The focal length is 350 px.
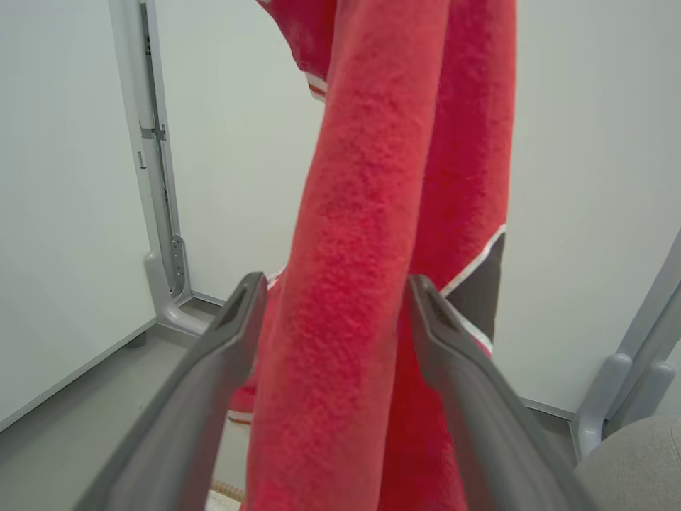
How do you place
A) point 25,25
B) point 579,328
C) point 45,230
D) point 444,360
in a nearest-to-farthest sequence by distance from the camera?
point 444,360 → point 25,25 → point 45,230 → point 579,328

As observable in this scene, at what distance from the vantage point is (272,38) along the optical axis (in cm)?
59.7

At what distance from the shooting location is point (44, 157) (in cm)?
50.2

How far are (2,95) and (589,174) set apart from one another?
846 millimetres

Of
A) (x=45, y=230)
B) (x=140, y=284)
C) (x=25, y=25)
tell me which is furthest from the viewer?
(x=140, y=284)

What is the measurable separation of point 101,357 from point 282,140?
1.894ft

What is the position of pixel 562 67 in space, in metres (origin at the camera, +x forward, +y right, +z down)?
(0.491, 0.312, -0.263)

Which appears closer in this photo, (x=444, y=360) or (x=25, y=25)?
(x=444, y=360)

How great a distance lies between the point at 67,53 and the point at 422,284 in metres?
0.674

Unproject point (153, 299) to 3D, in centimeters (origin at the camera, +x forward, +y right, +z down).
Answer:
(78.4, -43.3, 10.3)

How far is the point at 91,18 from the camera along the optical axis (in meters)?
0.518

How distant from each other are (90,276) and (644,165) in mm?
925

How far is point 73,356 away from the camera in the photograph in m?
0.627

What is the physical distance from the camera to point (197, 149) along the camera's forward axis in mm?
746

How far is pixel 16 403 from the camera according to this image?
54.2 centimetres

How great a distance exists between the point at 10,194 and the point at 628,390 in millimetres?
1050

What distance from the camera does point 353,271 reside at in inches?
3.88

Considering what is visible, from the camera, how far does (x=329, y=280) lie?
0.098m

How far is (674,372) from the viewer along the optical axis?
58.3 cm

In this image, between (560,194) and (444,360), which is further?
(560,194)

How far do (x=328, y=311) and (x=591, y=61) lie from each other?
587 millimetres

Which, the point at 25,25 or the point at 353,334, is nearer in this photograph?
the point at 353,334

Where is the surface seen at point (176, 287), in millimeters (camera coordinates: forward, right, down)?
(903, -433, 86)
